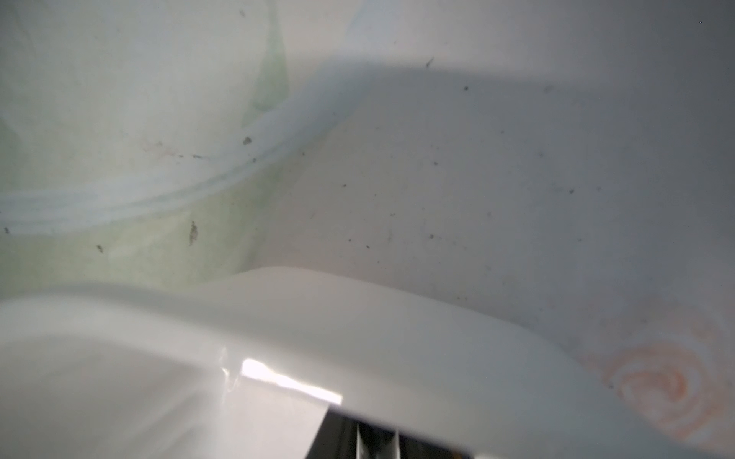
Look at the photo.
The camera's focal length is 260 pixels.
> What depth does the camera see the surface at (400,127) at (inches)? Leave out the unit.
3.5
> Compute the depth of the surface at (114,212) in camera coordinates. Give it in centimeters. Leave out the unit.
11.1
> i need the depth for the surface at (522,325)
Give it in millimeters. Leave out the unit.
90
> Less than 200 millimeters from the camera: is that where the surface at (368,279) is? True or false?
true
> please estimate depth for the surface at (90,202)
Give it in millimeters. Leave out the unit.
112
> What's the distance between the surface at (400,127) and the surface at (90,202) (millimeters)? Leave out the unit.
136
